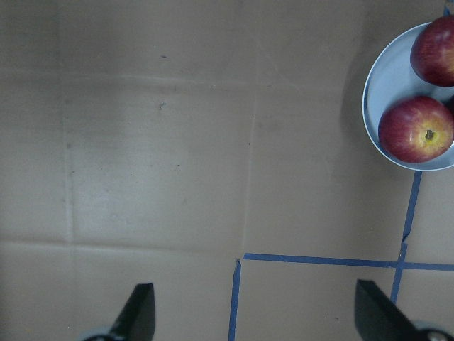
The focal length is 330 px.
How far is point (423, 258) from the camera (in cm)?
48.0
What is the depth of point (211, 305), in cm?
49.5
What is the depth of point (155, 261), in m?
0.479
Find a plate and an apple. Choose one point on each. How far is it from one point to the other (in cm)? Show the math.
Plate: pixel (393, 81), depth ~ 41.8 cm
Apple: pixel (416, 126), depth ~ 36.5 cm
Offset across the image ~ 6.4 cm
Depth offset = 41.8 - 36.5 = 5.3 cm
Straight-line distance = sqrt(offset across the image**2 + depth offset**2) = sqrt(6.4**2 + 5.3**2) = 8.3 cm
